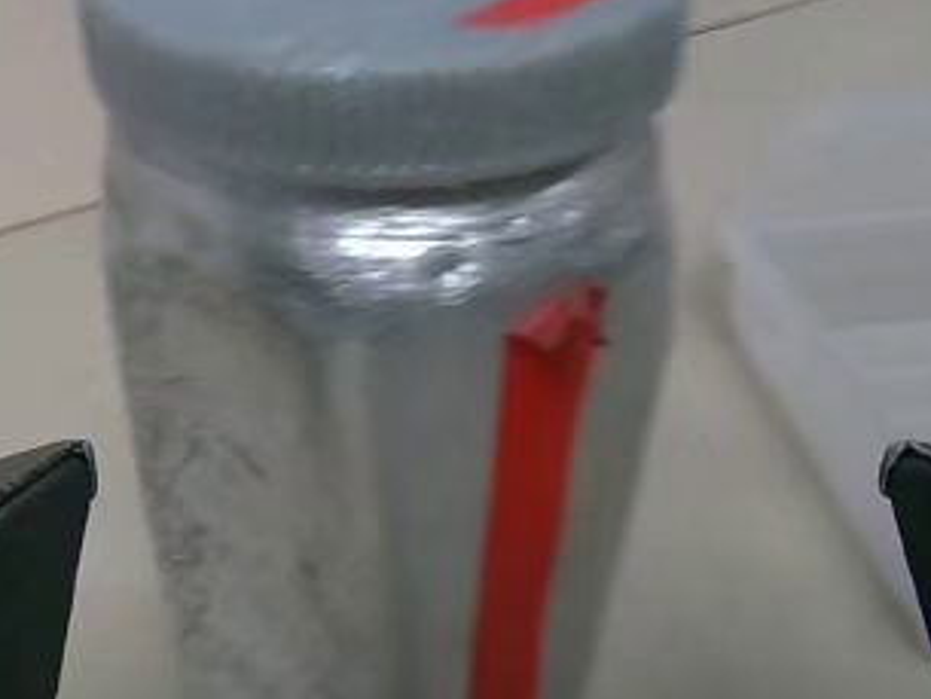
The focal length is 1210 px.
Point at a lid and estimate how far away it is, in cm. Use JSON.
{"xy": [383, 16], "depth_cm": 9.1}
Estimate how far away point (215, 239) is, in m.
0.09
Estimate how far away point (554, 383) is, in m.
0.10
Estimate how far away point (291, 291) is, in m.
0.09
